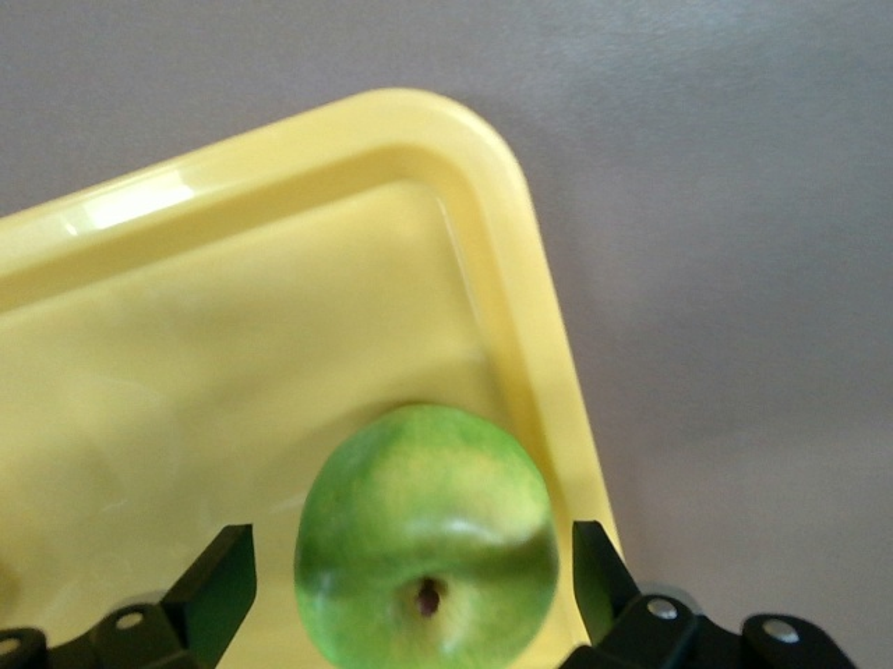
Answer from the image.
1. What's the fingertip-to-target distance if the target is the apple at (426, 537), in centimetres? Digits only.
3
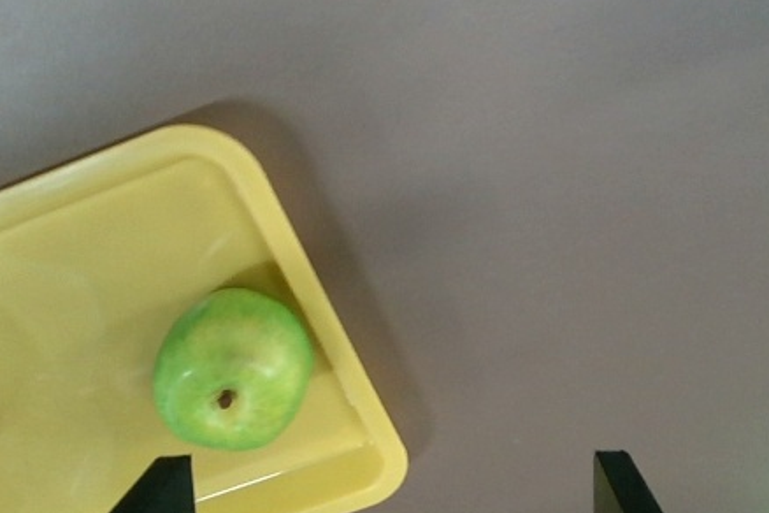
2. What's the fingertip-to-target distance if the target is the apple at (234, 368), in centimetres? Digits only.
18
